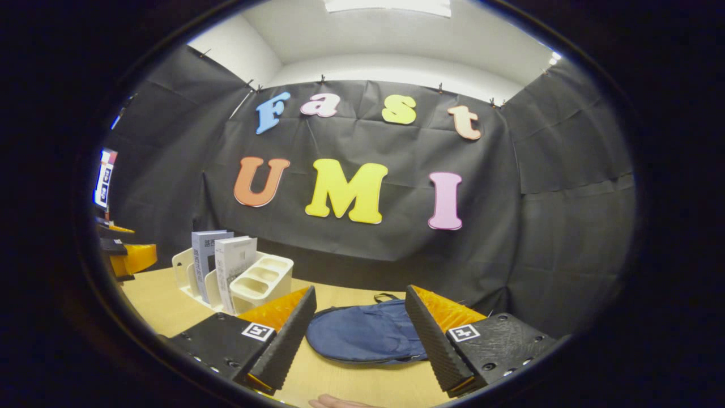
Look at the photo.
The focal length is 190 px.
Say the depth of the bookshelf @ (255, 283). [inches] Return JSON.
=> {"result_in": 14.2}
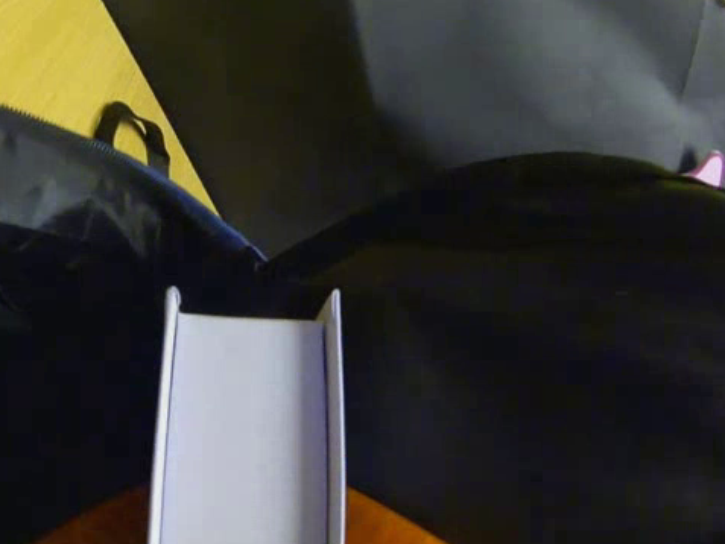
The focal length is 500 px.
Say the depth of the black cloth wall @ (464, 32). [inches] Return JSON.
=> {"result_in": 14.0}
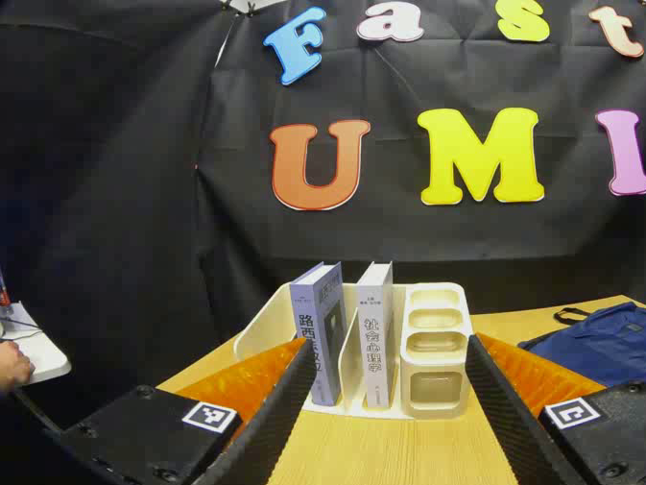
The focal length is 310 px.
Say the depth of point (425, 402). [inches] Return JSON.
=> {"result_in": 14.2}
